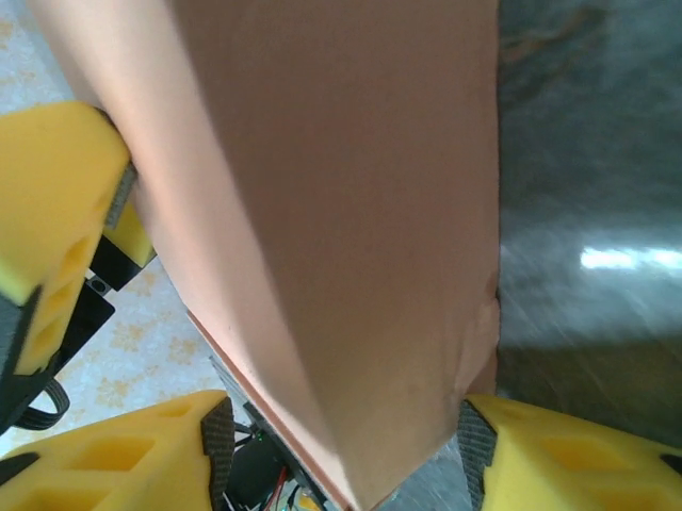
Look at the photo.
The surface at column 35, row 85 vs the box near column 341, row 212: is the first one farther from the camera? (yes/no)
yes
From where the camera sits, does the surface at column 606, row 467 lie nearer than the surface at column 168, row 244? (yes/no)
yes
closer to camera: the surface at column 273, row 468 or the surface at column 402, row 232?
surface at column 402, row 232
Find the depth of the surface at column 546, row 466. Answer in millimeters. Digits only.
60
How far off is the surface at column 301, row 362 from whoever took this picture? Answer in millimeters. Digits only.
66
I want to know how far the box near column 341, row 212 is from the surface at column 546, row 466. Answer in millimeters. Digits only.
47
